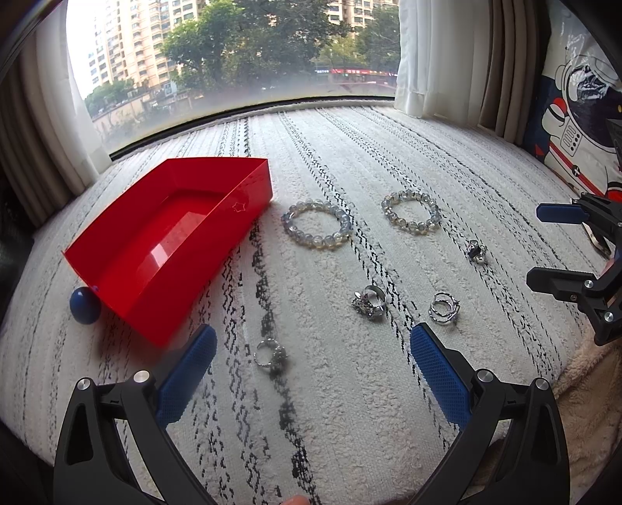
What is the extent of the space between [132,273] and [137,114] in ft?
1.984

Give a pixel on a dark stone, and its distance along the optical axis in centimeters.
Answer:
(477,251), 18.8 centimeters

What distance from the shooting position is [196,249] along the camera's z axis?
0.545 ft

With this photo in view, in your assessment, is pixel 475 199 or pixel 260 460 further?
pixel 475 199

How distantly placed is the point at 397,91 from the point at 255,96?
0.410m

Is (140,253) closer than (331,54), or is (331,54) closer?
(140,253)

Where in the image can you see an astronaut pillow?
(575, 128)

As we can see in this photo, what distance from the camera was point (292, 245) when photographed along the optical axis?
0.220m

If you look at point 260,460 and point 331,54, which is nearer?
point 260,460

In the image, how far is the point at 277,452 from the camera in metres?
0.106

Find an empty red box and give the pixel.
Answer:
(171, 249)

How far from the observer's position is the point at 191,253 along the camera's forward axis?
0.162 metres

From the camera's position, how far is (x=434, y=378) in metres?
0.078

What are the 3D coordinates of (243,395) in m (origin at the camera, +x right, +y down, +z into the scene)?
(-0.043, 0.088, 0.132)

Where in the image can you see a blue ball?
(84, 306)

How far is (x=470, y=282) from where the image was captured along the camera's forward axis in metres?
0.178

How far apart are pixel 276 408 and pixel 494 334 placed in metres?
0.172

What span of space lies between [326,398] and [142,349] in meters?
0.150

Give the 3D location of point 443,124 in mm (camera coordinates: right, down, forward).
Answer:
(372, -373, 514)

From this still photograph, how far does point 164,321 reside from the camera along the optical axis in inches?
5.80

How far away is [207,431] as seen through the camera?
11.3 centimetres
